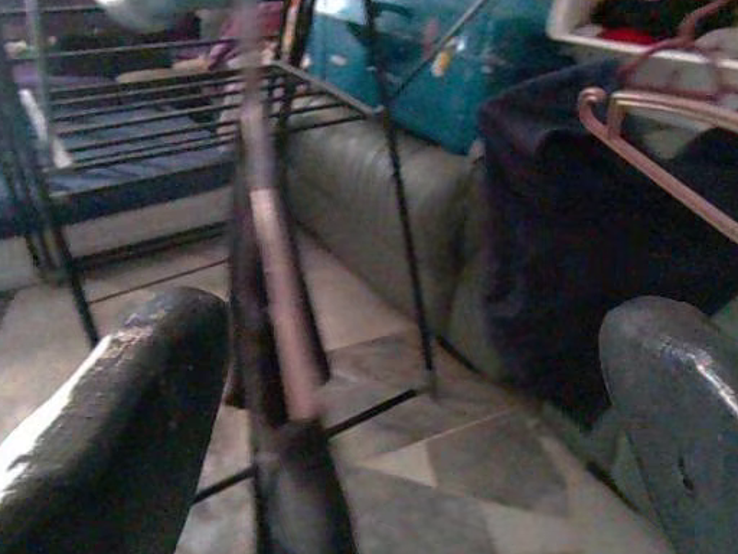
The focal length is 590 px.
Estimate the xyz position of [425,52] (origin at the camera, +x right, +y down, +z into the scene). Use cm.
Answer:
(10.4, -40.6, 107.3)

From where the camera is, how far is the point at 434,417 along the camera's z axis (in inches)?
43.00

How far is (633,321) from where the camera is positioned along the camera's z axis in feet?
0.30

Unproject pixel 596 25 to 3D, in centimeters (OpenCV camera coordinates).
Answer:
(36.9, -40.9, 95.7)

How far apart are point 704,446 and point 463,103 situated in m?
1.01

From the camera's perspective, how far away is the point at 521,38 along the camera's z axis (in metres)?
0.97

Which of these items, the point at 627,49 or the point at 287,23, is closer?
the point at 627,49

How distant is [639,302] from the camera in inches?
3.72

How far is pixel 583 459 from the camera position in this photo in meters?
1.02

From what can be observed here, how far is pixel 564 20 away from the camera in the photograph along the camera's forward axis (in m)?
0.95

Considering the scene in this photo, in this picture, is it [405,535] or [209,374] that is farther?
[405,535]

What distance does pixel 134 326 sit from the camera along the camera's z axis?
0.08 m

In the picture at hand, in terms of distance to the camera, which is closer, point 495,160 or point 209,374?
point 209,374

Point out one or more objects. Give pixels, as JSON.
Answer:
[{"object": "thin pinkish bar", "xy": [277, 305]}]

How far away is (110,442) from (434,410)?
1.08 meters

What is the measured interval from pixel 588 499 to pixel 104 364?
1043 mm

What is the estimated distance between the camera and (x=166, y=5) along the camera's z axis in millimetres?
224

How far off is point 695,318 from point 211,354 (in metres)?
0.07
